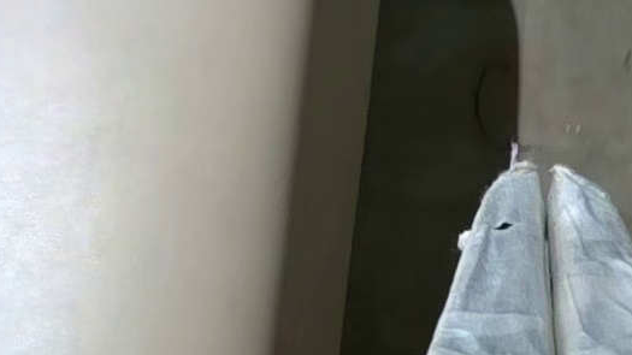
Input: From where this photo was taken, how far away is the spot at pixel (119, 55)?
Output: 308 mm
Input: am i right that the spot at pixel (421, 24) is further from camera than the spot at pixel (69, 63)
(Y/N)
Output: Y
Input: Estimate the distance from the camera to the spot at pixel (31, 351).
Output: 275 mm
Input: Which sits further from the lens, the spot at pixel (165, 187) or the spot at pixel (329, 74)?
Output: the spot at pixel (329, 74)
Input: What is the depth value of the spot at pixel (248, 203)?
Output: 290 mm
